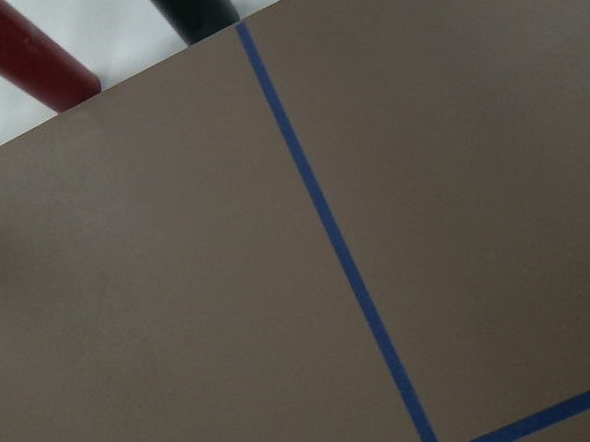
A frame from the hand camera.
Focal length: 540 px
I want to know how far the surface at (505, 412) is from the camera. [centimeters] About 34.9cm.
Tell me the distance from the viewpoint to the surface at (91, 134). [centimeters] It's roughly 50.3cm from the lens.
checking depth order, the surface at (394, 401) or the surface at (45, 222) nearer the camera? The surface at (394, 401) is closest.
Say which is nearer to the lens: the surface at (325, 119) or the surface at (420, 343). Pretty sure it's the surface at (420, 343).
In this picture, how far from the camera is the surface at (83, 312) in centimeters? Around 45.5cm.
